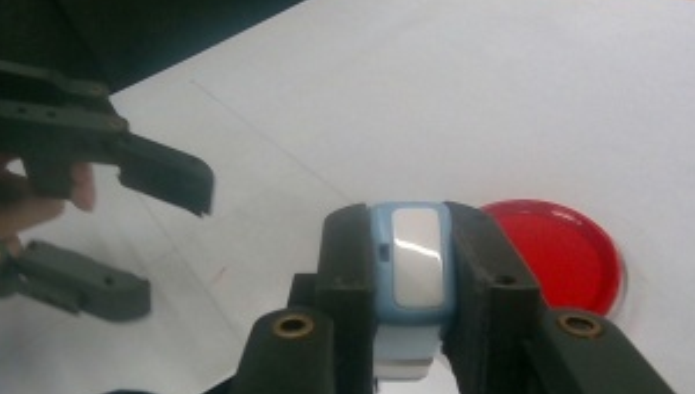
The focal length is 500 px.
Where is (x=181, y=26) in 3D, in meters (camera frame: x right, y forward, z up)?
(-0.357, 1.108, 0.367)

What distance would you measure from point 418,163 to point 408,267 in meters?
0.214

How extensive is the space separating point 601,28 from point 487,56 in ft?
0.274

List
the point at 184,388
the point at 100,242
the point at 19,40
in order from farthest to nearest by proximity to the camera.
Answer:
1. the point at 19,40
2. the point at 100,242
3. the point at 184,388

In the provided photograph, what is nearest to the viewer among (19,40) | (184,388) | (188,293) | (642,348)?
(642,348)

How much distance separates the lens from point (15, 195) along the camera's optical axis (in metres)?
0.216

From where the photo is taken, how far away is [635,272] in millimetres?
208

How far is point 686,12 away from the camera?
0.351 metres

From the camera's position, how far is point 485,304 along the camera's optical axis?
73mm

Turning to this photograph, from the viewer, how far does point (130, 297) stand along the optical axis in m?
0.162

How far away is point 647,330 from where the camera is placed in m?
0.187

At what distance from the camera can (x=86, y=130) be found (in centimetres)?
18.7

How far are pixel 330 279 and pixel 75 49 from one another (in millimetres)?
1199

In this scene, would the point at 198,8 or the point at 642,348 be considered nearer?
the point at 642,348

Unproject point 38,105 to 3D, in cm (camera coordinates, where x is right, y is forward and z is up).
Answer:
(-11.7, 19.4, 3.5)

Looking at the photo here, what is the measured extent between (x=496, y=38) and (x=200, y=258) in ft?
0.892

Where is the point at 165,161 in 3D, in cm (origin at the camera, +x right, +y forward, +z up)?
(-6.9, 19.2, 1.3)

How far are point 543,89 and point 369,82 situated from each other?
0.410 feet

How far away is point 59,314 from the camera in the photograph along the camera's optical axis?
272 mm

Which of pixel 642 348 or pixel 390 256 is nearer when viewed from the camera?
pixel 390 256

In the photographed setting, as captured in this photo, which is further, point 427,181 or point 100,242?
point 100,242

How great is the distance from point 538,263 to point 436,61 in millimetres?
217

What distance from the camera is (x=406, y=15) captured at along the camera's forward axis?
453 mm
